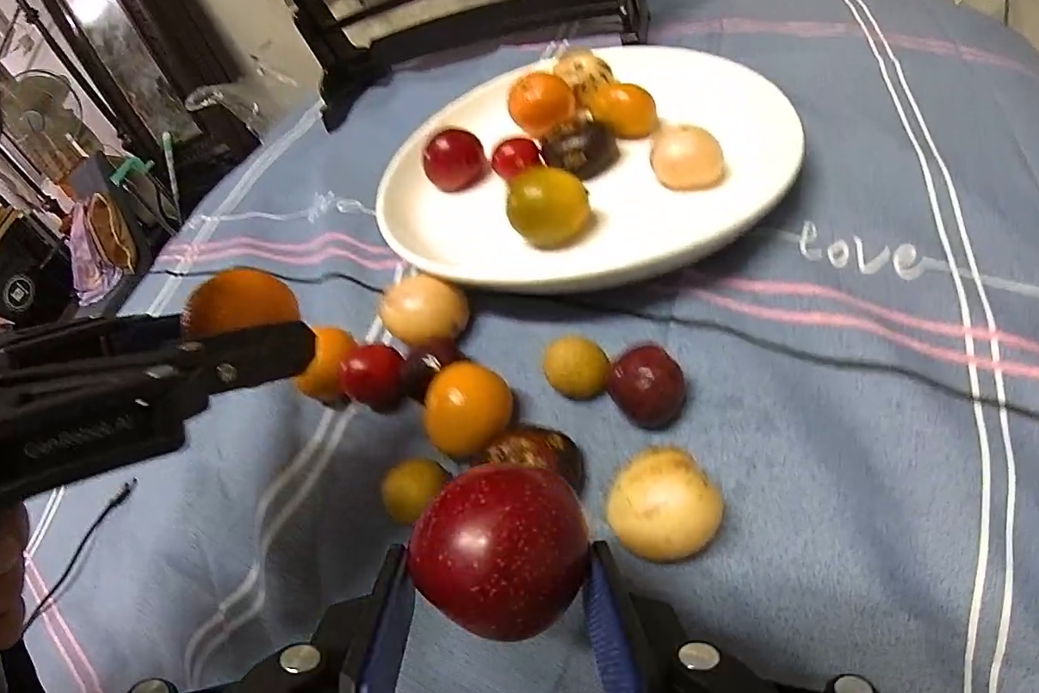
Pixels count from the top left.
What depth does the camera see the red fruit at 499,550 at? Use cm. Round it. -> 10 centimeters
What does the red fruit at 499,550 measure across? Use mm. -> 36 millimeters
